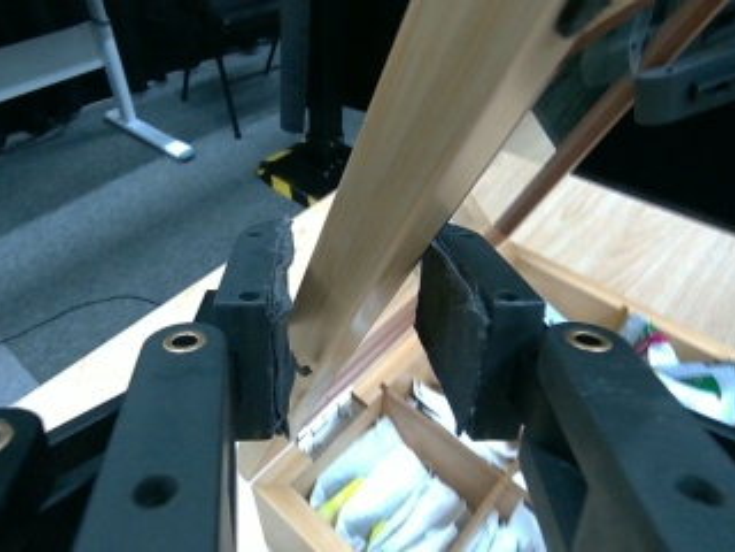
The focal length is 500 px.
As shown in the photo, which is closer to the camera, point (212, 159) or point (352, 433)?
point (352, 433)

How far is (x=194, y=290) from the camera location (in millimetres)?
396

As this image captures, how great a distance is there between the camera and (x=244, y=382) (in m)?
0.081

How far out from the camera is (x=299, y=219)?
0.471 metres

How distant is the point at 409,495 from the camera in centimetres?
24.6

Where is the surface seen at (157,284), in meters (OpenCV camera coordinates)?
(-0.567, 0.021, 1.294)

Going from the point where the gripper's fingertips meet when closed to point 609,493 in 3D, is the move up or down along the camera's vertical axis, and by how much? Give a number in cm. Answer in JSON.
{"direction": "down", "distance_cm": 2.1}

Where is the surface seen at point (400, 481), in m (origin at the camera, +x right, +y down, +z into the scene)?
(0.016, 0.101, 0.247)

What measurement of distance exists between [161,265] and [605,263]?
1187 millimetres

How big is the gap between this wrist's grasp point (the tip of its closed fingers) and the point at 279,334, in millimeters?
33

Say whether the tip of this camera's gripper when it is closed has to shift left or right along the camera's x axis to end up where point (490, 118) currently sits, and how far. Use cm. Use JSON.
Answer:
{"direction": "right", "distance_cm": 1.6}

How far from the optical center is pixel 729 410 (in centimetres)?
26.4

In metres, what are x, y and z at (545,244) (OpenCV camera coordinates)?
(0.158, -0.028, 0.465)

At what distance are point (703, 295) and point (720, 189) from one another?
0.144m

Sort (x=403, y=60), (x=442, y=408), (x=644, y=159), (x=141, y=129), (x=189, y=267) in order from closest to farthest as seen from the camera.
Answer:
(x=403, y=60), (x=442, y=408), (x=644, y=159), (x=189, y=267), (x=141, y=129)

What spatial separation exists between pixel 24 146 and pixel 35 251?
66.0 cm

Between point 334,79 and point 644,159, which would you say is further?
point 334,79

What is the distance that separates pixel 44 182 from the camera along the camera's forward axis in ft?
5.190

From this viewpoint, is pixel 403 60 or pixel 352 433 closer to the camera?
pixel 403 60

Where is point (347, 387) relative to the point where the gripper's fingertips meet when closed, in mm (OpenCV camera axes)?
(-10, 54, 141)

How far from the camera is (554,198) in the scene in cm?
51.2

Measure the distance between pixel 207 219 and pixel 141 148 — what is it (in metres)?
0.525

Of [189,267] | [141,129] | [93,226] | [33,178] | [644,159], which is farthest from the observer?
[141,129]

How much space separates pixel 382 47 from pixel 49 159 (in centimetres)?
125.1

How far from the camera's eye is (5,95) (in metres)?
1.490

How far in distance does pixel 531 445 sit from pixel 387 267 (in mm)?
36

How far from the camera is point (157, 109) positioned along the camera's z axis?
1.981m
